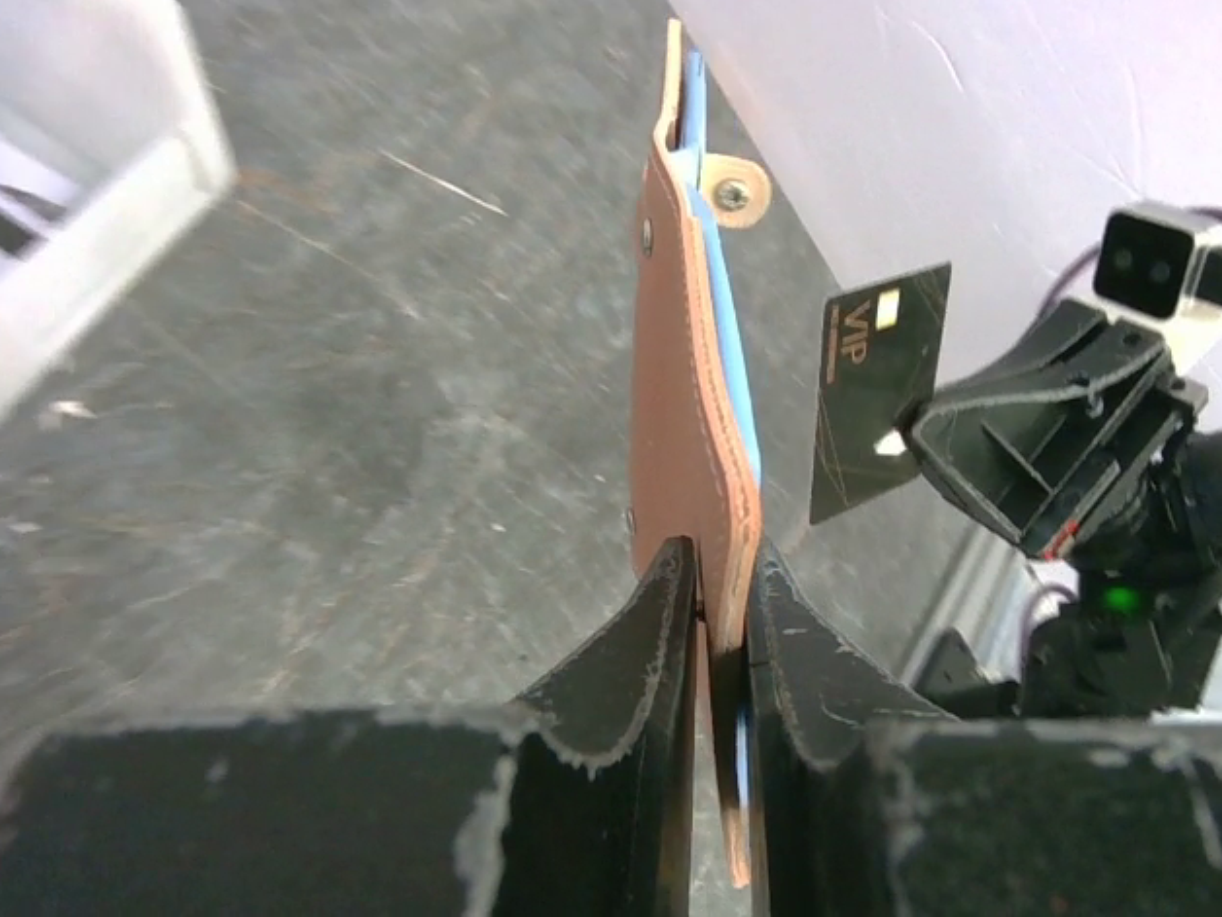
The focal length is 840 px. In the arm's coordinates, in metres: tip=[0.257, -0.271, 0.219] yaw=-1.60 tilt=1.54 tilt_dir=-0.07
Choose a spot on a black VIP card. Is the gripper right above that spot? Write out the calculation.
Black VIP card: at (880, 322)
Where the gripper would land: (276, 790)
Gap right in the picture ≈ 0.076 m
Gap up in the picture ≈ 0.116 m
Picture right, in the arm's axes = (cos(yaw), sin(yaw)) = (cos(-1.60), sin(-1.60)) = (-0.029, -1.000)
Picture up, in the arm's axes = (-sin(yaw), cos(yaw)) = (1.000, -0.029)
Move = gap right · picture right + gap up · picture up = 0.076 · (-0.029, -1.000) + 0.116 · (1.000, -0.029) = (0.114, -0.079) m
Target = tip + move = (0.257, -0.271) + (0.114, -0.079) = (0.371, -0.350) m
Distance to move = √(0.114² + (-0.079)²) = 0.139 m
Lined up (within 0.02 m)? 0.139 ≥ 0.02, so no
